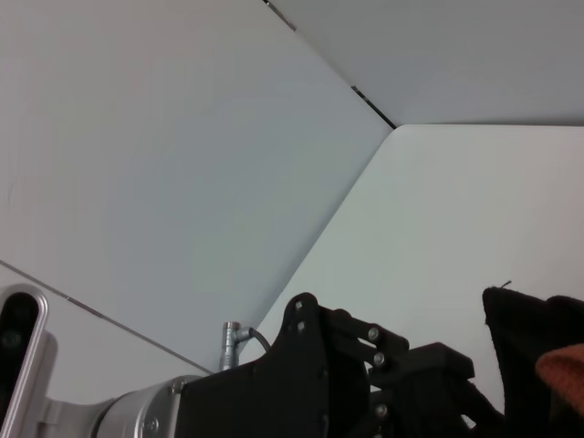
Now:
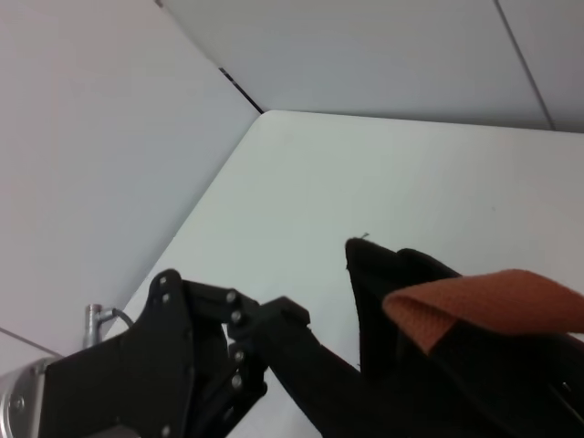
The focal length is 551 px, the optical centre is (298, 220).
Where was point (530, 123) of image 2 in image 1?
out of view
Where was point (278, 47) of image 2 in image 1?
[411, 59]
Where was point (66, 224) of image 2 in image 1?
[207, 243]
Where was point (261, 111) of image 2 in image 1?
[393, 126]
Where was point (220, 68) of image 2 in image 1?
[352, 87]
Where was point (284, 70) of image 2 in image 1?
[417, 82]
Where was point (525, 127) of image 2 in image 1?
out of view
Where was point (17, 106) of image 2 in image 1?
[165, 133]
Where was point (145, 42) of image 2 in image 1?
[279, 65]
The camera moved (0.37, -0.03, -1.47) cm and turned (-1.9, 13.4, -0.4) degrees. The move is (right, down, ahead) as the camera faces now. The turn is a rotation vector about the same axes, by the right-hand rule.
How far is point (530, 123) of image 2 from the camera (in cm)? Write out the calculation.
Match in image 1: out of view, so can't triangulate
Depth ≈ 49.3 cm
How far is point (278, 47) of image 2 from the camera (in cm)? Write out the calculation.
Match in image 1: (411, 59)
Lens distortion: small
Corrected for the turn = (411, 59) rotated by (1.9, -13.4, 0.4) degrees = (282, 43)
Disparity in x = 282 − 278 = 4 px, too small to triangulate
Depth ≈ 60.5 cm
